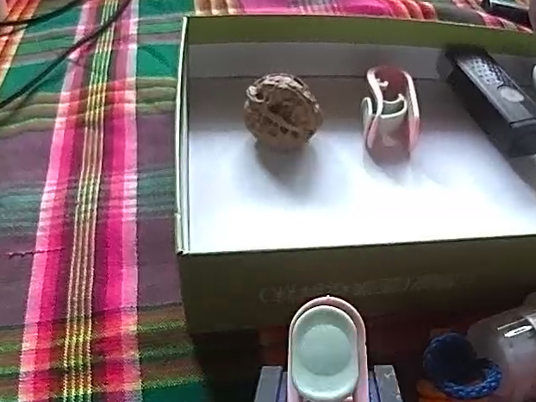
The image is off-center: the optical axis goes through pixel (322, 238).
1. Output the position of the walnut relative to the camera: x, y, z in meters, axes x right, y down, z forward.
(-0.017, -0.054, 0.201)
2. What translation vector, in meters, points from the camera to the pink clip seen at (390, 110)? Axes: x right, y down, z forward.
(0.029, -0.060, 0.228)
